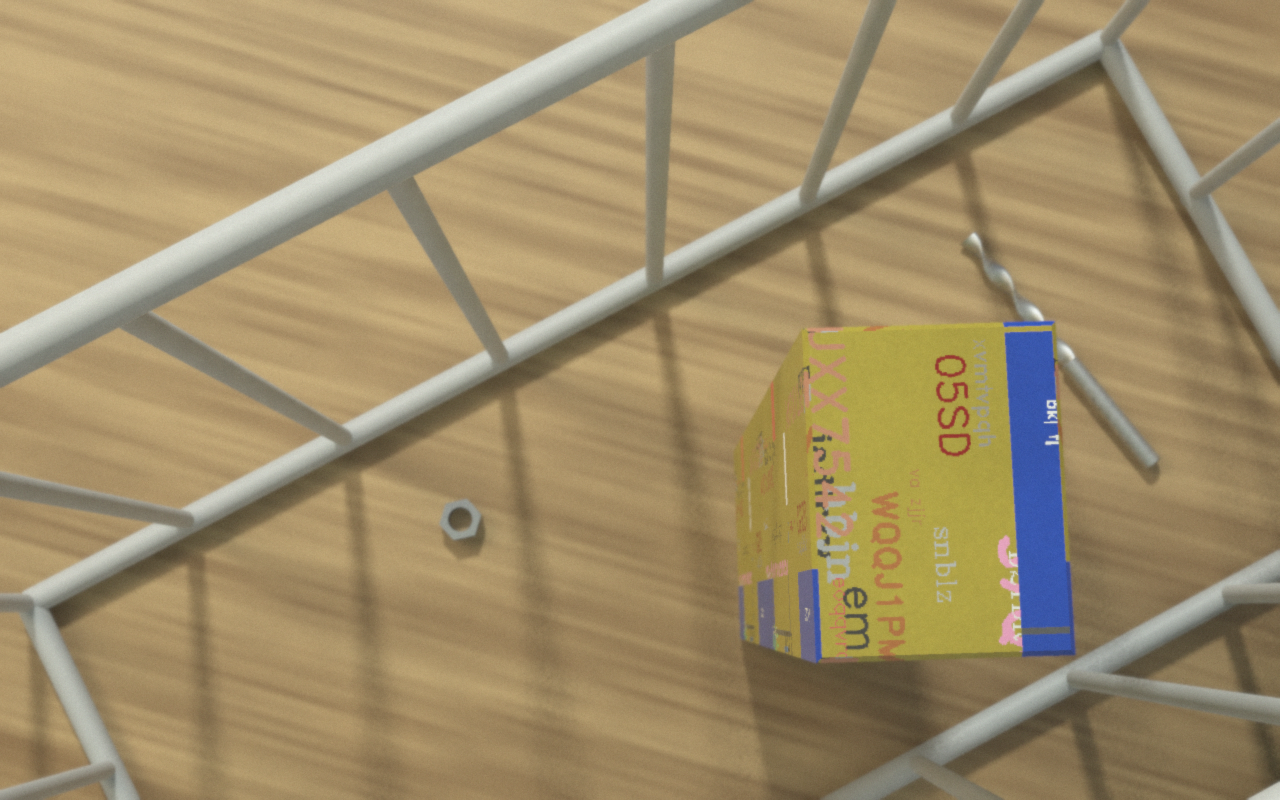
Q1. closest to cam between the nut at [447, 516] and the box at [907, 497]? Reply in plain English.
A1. The box.

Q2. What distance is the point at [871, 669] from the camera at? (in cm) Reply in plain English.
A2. About 43.9 centimeters from the camera.

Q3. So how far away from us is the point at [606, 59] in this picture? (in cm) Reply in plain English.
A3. I'd estimate 24.9 centimeters.

